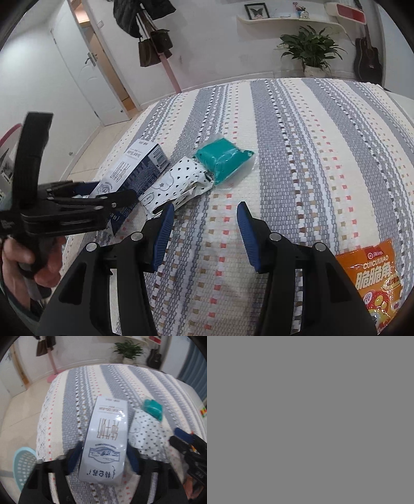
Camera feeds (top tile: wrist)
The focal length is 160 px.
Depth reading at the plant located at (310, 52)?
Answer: 738 mm.
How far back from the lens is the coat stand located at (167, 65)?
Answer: 1111 mm.
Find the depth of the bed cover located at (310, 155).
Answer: 155 mm.
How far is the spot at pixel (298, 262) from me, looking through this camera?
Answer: 60 mm.
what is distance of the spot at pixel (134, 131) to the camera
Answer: 337 mm.
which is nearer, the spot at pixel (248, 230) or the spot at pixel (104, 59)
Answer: The spot at pixel (248, 230).
